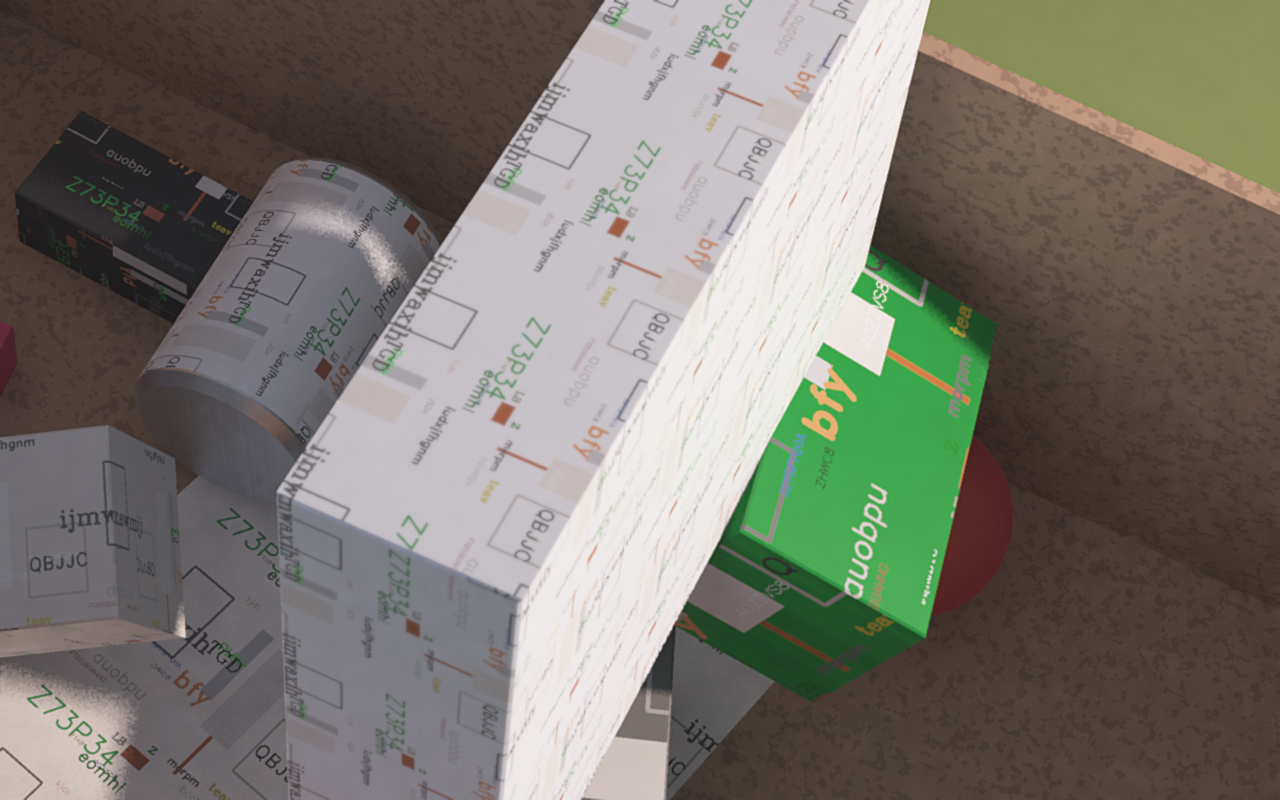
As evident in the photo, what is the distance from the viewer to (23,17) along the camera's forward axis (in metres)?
1.06

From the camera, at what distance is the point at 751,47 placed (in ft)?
2.21

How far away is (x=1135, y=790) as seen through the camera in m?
0.98

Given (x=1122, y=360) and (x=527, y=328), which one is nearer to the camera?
(x=527, y=328)

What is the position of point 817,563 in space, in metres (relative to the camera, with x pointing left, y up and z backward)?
(-0.055, -0.051, -0.827)

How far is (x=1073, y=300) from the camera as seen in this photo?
3.023 feet

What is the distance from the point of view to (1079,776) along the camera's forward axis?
0.98 meters

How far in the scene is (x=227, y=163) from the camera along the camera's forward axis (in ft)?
3.44

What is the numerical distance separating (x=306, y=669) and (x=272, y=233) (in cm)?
34.6

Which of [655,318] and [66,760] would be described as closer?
[655,318]

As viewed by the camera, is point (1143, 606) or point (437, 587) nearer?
point (437, 587)

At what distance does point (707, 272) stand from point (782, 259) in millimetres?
95

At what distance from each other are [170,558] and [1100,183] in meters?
0.33

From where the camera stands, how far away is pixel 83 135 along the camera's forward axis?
1.00 metres

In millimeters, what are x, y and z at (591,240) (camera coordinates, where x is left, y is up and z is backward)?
(12, 38, -632)

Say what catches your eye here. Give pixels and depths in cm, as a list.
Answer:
- can (283, 323): 93.3 cm

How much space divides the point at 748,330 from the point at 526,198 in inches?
3.92

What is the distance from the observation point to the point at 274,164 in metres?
1.05
